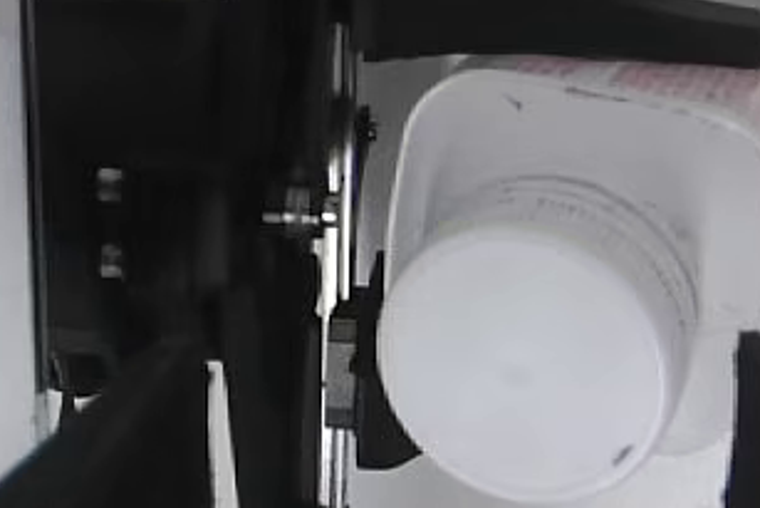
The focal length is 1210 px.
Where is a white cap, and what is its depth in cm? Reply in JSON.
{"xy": [531, 330], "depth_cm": 15.2}
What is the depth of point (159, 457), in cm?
10.2
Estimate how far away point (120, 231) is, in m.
0.187
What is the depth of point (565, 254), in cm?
15.0
